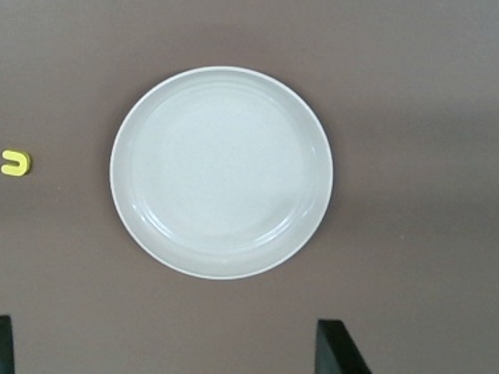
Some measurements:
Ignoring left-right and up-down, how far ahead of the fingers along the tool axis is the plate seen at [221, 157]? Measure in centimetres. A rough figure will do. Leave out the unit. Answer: 32
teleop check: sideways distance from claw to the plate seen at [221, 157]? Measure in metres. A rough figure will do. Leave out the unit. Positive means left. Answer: -0.03
